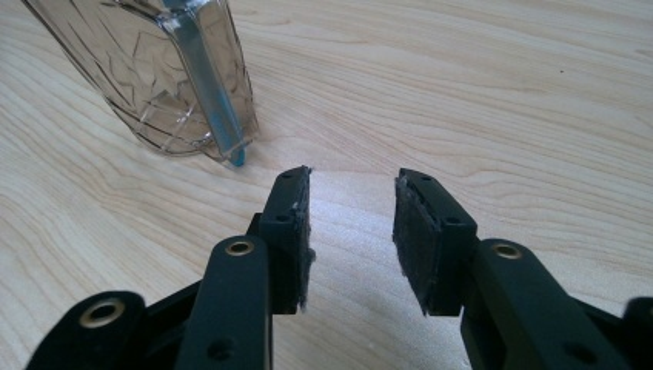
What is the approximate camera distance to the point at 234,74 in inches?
4.84

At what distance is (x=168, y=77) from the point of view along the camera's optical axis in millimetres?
132

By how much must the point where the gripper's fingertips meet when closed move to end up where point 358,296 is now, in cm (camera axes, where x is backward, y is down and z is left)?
(-1.9, 3.5, -0.4)

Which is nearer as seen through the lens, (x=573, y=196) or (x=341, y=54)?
(x=573, y=196)

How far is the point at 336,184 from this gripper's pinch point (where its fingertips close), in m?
0.052

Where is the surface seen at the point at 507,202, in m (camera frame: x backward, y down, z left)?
(-0.151, 0.008, -0.083)

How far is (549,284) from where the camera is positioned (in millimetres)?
60

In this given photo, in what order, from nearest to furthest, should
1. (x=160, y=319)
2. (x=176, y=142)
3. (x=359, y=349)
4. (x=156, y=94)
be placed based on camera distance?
1. (x=160, y=319)
2. (x=359, y=349)
3. (x=156, y=94)
4. (x=176, y=142)

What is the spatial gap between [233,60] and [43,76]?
20.9cm

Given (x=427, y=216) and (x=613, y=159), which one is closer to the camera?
(x=427, y=216)

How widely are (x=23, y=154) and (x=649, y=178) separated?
0.326 m

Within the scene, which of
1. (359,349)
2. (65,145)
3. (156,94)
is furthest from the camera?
(65,145)

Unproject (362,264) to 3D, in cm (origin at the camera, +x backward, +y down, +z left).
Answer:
(-13.9, 3.3, -1.6)

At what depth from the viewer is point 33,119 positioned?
20.9cm

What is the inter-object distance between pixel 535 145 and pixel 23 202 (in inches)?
10.40

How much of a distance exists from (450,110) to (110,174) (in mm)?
189

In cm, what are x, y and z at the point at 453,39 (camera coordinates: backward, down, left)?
(-22.5, -9.9, -8.7)

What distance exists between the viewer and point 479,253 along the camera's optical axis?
0.071 m

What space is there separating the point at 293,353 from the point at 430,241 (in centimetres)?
7.4

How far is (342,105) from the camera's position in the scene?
19.5 cm

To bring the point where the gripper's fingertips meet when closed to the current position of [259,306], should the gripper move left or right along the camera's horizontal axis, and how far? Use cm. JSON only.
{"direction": "left", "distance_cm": 2.0}

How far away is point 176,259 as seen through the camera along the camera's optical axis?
0.146 meters

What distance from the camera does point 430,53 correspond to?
218mm

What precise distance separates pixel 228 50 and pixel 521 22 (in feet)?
0.709

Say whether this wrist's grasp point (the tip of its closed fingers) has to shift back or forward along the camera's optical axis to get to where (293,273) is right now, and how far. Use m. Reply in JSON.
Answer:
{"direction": "back", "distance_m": 0.034}

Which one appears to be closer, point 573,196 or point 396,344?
point 396,344

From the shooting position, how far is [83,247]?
15.4 cm
